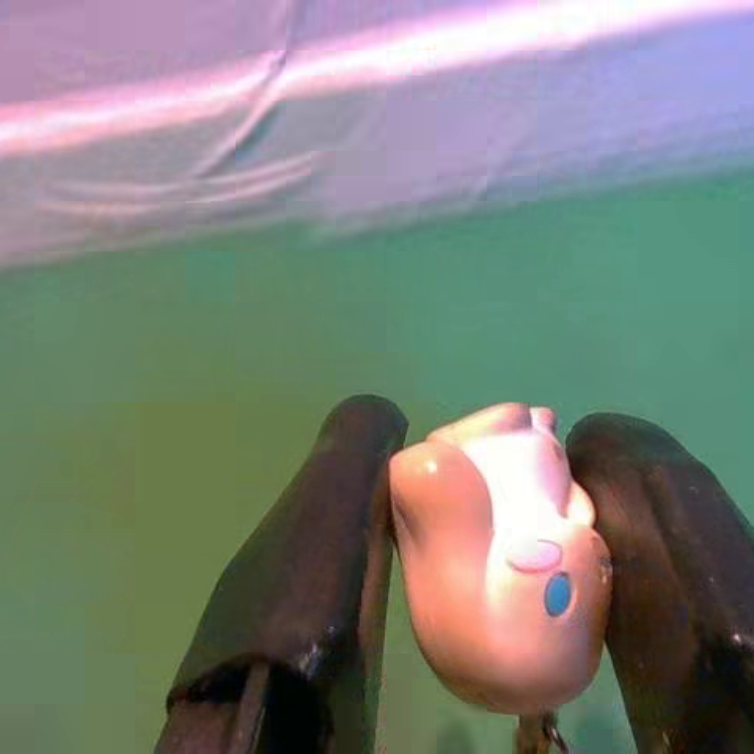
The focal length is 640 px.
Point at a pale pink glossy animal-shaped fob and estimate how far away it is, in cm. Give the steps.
Position in the image: (501, 549)
Edges: (455, 422), (550, 708)
Size in the image = sqrt((550 - 455)**2 + (708 - 422)**2) = 301 px
True size ~ 3.6 cm
Distance from the camera = focal length * true size / size in the image = 640 * 3.6 / 301 = 7.7 cm
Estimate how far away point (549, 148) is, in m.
0.13
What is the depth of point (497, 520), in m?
0.07
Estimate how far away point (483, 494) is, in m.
0.07
